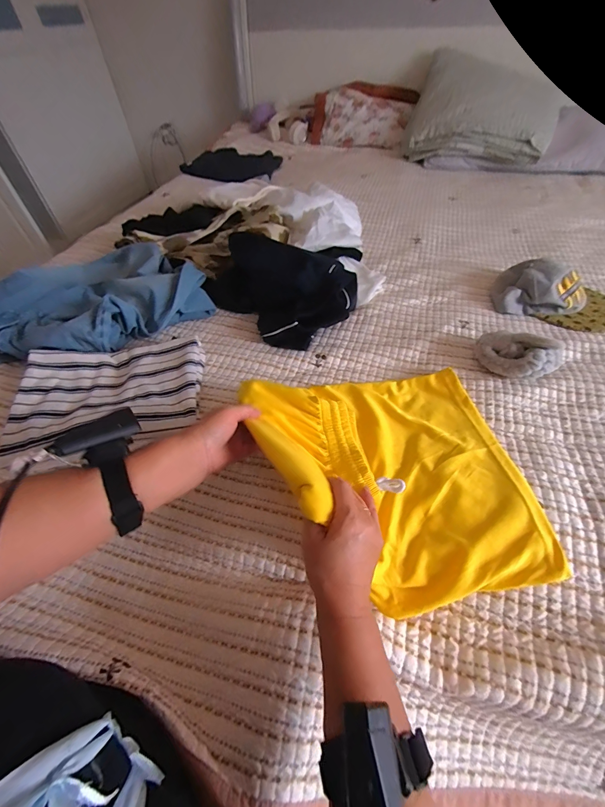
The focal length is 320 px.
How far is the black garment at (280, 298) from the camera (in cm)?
71.1
